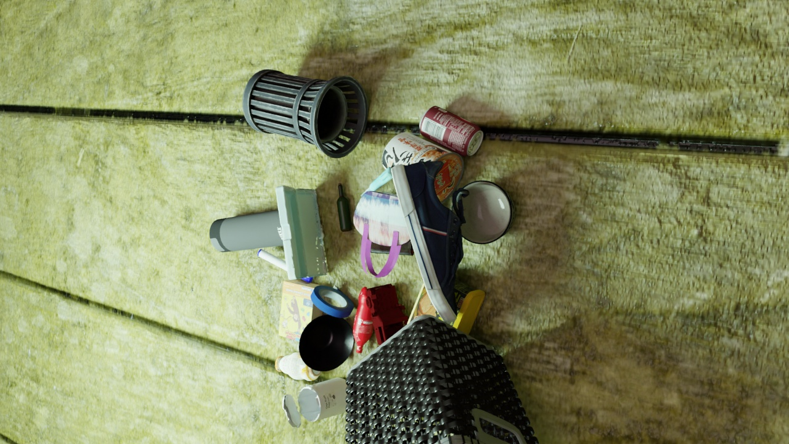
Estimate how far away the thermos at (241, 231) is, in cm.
131.2
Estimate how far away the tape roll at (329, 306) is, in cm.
120.3
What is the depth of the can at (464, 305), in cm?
108.6
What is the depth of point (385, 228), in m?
1.09
